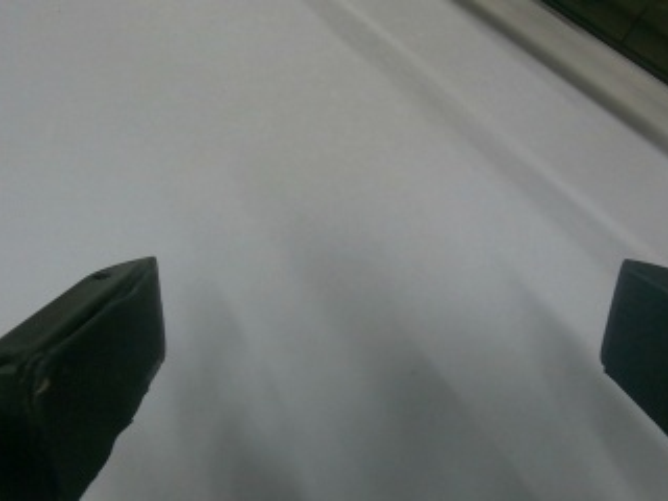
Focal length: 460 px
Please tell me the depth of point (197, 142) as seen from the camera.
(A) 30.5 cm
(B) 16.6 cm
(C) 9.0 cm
B
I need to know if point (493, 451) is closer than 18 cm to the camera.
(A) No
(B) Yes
B
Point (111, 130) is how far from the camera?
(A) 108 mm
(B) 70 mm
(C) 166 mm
C
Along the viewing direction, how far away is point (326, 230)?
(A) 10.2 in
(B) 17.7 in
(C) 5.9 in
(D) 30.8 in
C
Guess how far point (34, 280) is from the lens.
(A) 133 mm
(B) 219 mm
A
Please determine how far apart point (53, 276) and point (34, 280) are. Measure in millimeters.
5 mm
